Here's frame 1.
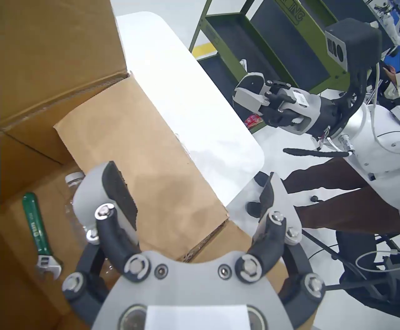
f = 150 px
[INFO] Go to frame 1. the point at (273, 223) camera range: 7.6 centimeters
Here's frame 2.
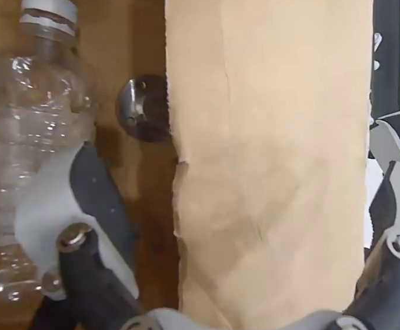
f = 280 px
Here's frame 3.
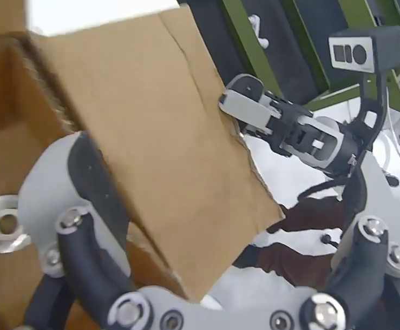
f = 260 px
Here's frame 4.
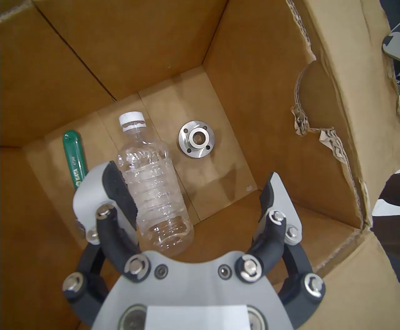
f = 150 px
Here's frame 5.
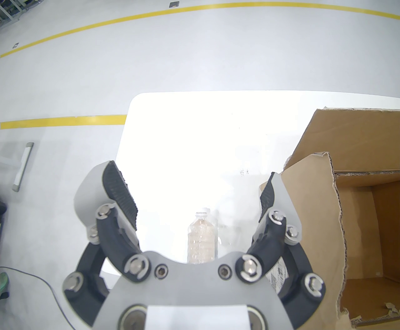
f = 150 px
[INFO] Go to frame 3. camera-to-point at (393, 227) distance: 8.1 centimeters
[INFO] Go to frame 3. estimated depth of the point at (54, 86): 17.8 centimeters
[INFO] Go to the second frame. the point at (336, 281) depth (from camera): 16.4 centimeters
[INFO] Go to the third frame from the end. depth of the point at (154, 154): 20.1 centimeters
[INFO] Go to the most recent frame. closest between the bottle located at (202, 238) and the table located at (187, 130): the bottle
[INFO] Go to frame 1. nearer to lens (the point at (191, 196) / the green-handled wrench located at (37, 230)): the point at (191, 196)
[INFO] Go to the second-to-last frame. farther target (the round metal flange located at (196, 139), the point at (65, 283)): the round metal flange located at (196, 139)
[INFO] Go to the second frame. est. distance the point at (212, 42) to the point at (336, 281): 15.4 centimeters
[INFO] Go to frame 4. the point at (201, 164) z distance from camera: 24.3 centimeters
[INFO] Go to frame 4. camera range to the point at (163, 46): 15.4 centimeters
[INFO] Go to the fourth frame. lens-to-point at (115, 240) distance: 6.8 centimeters
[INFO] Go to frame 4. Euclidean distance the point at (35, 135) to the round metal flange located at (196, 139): 21.6 centimeters
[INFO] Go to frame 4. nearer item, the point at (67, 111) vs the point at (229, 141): the point at (67, 111)
